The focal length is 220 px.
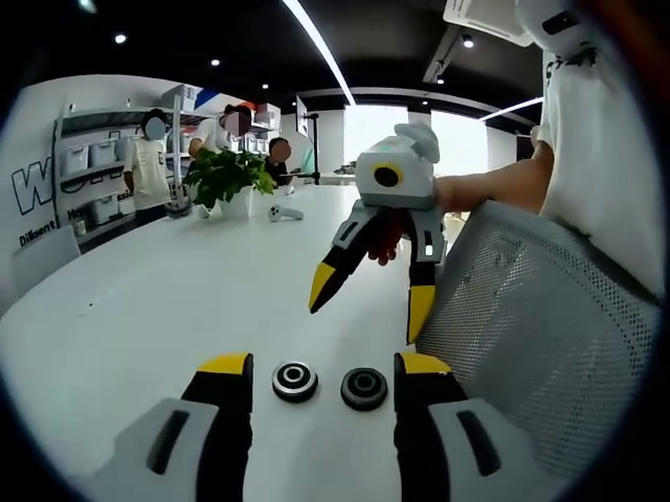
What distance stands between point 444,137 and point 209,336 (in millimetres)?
6020

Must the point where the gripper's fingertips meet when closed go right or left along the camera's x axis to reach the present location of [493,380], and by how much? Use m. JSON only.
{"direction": "right", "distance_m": 0.140}

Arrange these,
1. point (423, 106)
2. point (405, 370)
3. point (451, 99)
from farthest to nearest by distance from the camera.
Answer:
point (423, 106) → point (451, 99) → point (405, 370)

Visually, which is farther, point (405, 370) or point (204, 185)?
point (204, 185)

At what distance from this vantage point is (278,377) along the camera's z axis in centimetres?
18.0

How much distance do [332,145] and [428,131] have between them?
5.630 metres

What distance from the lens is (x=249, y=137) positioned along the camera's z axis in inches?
138.00

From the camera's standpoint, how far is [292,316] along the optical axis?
0.963 ft

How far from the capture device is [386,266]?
439 millimetres

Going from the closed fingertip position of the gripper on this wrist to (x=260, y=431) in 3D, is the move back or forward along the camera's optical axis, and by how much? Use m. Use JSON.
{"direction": "forward", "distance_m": 0.022}

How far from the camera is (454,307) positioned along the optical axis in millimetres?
235

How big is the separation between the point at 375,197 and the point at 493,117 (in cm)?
662.6

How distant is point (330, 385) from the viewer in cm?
19.2

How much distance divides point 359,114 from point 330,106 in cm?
79.4

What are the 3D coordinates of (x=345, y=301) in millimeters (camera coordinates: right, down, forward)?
(23, 70, 329)

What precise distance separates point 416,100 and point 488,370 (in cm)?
594.0

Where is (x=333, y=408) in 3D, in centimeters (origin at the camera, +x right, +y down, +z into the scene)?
(0.2, 13.9, 16.7)

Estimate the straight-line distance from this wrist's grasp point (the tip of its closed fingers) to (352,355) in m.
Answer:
0.128

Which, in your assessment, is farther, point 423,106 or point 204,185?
point 423,106

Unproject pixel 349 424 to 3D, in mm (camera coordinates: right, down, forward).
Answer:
(16, 146, 151)

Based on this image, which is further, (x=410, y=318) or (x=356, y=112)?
(x=356, y=112)

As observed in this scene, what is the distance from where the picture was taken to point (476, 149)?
429.3 cm

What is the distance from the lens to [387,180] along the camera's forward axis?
0.615ft

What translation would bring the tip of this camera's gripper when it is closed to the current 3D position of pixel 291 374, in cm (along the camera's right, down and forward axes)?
(-4.0, 5.4, 6.8)

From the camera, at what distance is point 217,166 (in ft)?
2.261

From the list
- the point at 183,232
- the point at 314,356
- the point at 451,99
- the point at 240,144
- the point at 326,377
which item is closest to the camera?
the point at 326,377

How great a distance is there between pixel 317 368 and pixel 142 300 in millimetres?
343
